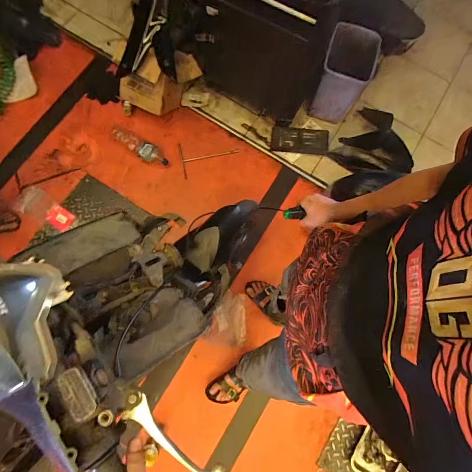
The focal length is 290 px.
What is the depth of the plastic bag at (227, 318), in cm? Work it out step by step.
Edge pixels: (229, 290), (229, 346)
True span: about 25.3 cm
Span in pixels = 346 - 290 = 56 px
Distance = focal length * true span / span in pixels = 290 * 25.3 / 56 = 131.0 cm
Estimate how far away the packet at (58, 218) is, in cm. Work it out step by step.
Edge pixels: (48, 210), (72, 226)
True span: about 13.9 cm
Span in pixels = sqrt((72 - 48)^2 + (226 - 210)^2) = 29 px
Distance = focal length * true span / span in pixels = 290 * 13.9 / 29 = 139.0 cm
